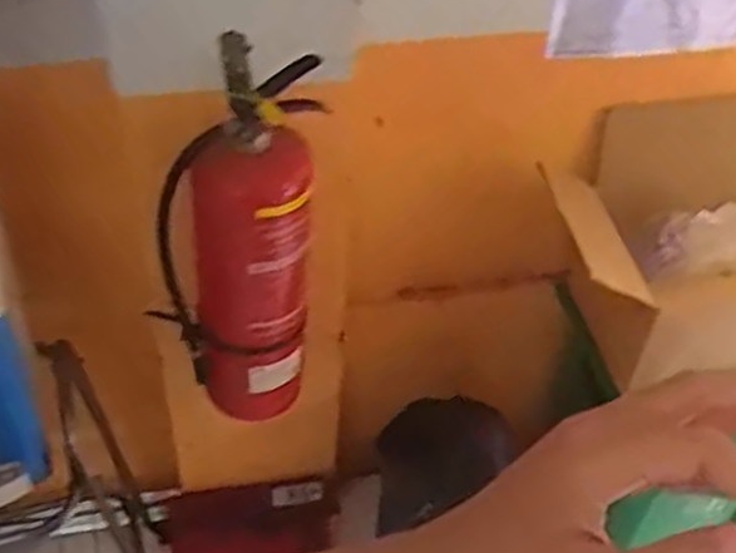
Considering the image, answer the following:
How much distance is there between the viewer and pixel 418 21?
4.050 ft

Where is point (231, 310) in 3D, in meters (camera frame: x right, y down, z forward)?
(-0.180, 0.045, 1.172)

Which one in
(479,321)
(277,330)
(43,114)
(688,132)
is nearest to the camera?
(43,114)

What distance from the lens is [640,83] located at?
1.283 m

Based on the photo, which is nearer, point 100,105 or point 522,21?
point 100,105

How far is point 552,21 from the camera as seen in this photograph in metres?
1.187

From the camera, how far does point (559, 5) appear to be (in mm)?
1176

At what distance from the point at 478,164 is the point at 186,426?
677 millimetres

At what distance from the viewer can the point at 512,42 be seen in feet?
3.985

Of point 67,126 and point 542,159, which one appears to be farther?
point 542,159

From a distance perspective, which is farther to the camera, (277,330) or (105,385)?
(105,385)

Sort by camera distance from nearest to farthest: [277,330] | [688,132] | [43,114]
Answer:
[43,114], [277,330], [688,132]

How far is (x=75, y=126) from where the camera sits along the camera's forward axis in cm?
112.4

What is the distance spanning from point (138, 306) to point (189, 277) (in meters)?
0.189

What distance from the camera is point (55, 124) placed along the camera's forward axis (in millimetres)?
1093

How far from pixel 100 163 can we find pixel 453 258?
59.6 centimetres

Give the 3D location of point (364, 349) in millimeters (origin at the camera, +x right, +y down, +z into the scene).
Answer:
(-7, 124, 1524)

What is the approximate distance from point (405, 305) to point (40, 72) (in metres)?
0.717

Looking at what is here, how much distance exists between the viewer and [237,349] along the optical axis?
122.8 cm

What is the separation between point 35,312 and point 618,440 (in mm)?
1103

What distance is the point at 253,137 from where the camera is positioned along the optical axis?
103.8 centimetres

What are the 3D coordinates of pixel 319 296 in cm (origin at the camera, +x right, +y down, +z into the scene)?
(-8.1, 3.3, 146.8)

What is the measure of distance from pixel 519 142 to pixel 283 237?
442 mm
